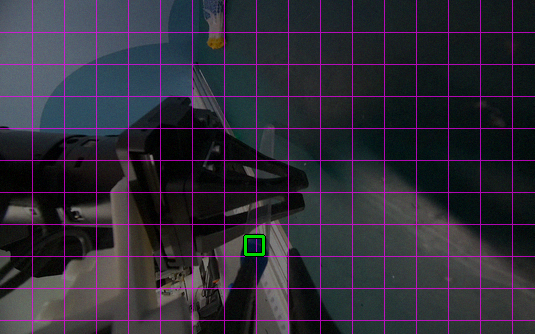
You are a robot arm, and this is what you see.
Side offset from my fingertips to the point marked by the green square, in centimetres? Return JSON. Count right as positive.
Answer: {"right_cm": -0.7}
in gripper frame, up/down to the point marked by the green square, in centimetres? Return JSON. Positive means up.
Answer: {"up_cm": 0.8}
